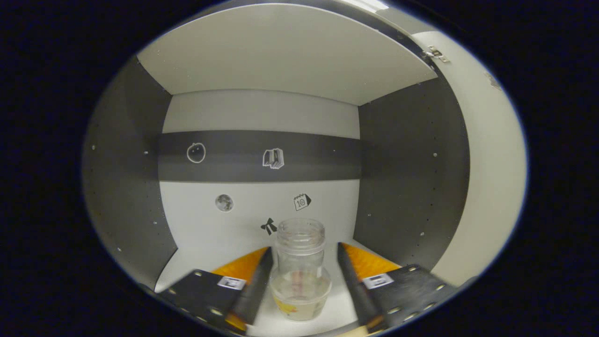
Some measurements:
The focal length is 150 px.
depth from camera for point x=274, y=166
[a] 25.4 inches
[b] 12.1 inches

[b] 12.1 inches

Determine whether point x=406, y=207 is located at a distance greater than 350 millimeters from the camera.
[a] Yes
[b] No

[b] No

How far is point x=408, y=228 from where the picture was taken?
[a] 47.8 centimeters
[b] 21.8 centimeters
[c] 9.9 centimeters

[b] 21.8 centimeters

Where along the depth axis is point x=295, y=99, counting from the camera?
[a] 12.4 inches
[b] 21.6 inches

[a] 12.4 inches

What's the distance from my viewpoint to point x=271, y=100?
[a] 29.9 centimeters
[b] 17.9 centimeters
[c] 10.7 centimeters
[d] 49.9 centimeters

[a] 29.9 centimeters

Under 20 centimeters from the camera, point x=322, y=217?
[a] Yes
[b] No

[b] No

